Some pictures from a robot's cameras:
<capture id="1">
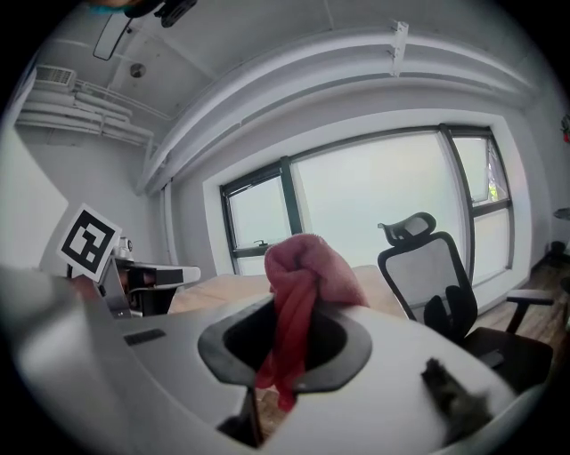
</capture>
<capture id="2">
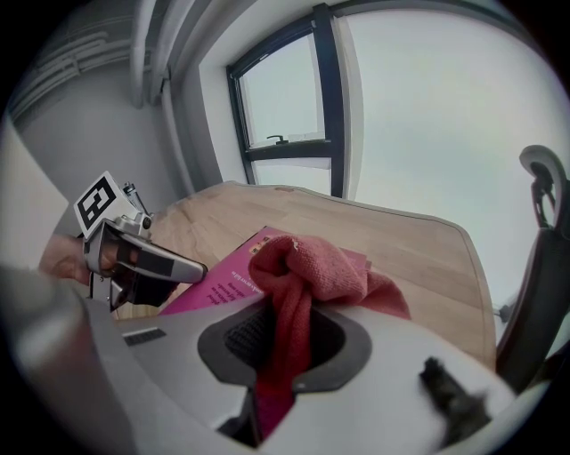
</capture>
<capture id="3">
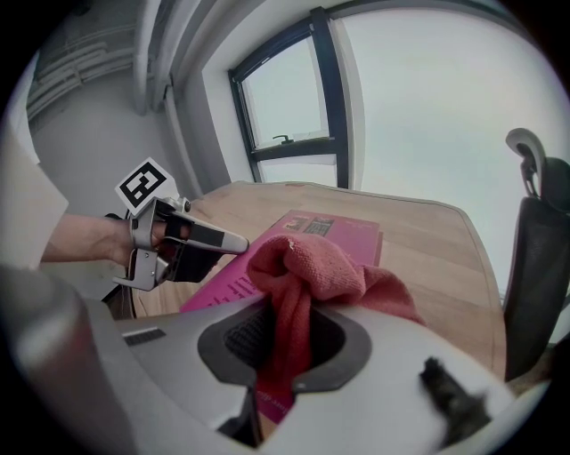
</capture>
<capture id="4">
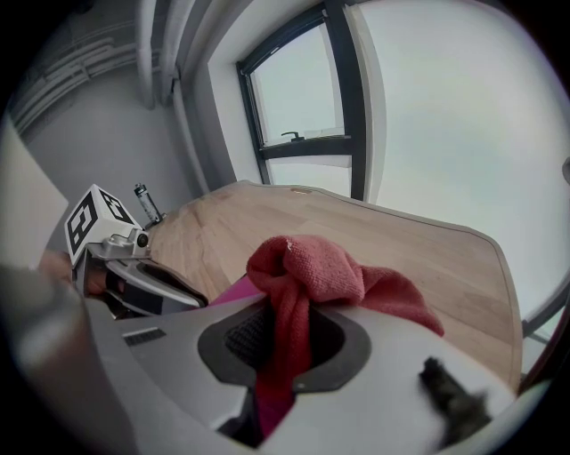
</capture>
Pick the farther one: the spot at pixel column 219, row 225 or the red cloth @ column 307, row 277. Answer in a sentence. Between the spot at pixel column 219, row 225 and the red cloth @ column 307, row 277, the object deeper in the scene is the spot at pixel column 219, row 225.
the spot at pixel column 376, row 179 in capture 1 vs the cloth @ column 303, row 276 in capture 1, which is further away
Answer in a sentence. Given the spot at pixel column 376, row 179 in capture 1 and the cloth @ column 303, row 276 in capture 1, the farther one from the lens is the spot at pixel column 376, row 179 in capture 1.
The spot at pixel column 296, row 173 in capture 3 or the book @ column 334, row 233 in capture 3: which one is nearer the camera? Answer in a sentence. Of the spot at pixel column 296, row 173 in capture 3 and the book @ column 334, row 233 in capture 3, the camera is closer to the book @ column 334, row 233 in capture 3.
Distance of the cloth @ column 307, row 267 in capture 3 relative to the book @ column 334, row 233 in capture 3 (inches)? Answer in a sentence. The Euclidean distance from the book @ column 334, row 233 in capture 3 to the cloth @ column 307, row 267 in capture 3 measures 4.5 in.
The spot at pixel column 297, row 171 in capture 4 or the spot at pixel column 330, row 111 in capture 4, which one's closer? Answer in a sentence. Looking at the spot at pixel column 330, row 111 in capture 4 and the spot at pixel column 297, row 171 in capture 4, what sits nearer the lens is the spot at pixel column 330, row 111 in capture 4.
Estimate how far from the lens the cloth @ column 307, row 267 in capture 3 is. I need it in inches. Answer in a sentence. The cloth @ column 307, row 267 in capture 3 lies at roughly 3.0 in from the camera.
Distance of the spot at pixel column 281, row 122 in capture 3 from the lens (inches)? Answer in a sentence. In camera coordinates, the spot at pixel column 281, row 122 in capture 3 has a depth of 36.3 in.
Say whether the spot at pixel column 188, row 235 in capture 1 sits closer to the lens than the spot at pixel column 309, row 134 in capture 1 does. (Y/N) N
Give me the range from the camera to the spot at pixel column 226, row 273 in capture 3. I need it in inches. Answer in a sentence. The camera sees the spot at pixel column 226, row 273 in capture 3 at a depth of 6.0 in.
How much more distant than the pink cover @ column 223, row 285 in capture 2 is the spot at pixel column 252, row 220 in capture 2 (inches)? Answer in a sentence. Depth-wise, the spot at pixel column 252, row 220 in capture 2 exceeds the pink cover @ column 223, row 285 in capture 2 by 10.2 in.
